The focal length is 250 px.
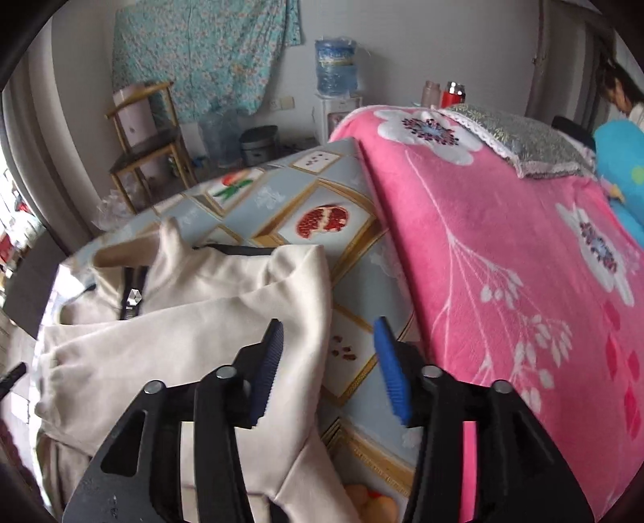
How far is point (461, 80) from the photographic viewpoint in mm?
1456

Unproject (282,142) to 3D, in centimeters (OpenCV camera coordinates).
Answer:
(-34.2, -91.5, 167.3)

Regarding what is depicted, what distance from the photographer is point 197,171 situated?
143.4cm

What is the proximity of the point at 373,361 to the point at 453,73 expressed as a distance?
7.614 ft

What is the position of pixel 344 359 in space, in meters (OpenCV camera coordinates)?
(0.012, 0.071, 0.178)

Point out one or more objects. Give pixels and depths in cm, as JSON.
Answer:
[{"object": "cream jacket", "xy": [193, 334], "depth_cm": 17.3}, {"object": "zipper tag", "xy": [132, 303], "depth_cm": 21.2}]

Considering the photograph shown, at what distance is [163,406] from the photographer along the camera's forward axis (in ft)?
0.185

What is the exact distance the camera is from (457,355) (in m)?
0.179

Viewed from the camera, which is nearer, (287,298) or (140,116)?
(287,298)

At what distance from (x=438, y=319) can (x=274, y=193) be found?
0.257m

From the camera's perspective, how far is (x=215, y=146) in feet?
4.606

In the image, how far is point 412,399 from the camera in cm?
7.0

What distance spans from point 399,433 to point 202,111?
6.233ft

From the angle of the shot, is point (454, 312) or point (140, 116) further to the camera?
point (140, 116)

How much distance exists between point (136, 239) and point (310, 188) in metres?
0.247

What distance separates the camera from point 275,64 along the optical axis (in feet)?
4.036

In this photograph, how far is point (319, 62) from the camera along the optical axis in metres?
1.181

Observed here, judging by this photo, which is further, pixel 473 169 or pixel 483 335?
pixel 473 169
